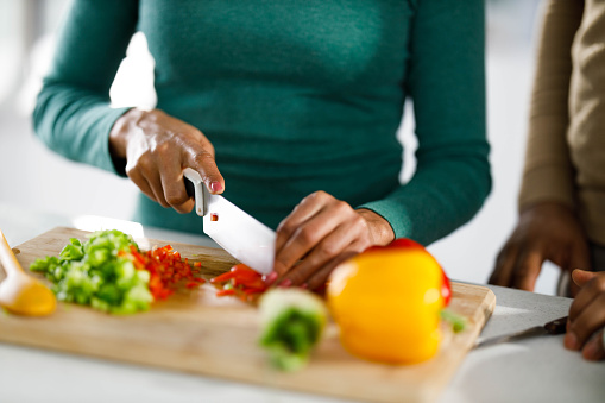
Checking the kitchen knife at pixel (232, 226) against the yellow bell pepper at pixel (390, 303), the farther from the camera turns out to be the kitchen knife.
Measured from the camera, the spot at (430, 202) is 1028 mm away.
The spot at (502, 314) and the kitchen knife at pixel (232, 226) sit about 291 mm from each other.
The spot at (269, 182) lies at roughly 1115 mm from the camera.
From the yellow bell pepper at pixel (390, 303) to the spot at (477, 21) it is 450 mm.
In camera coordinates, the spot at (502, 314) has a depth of 924 mm.
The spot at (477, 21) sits 1073 mm from the camera.
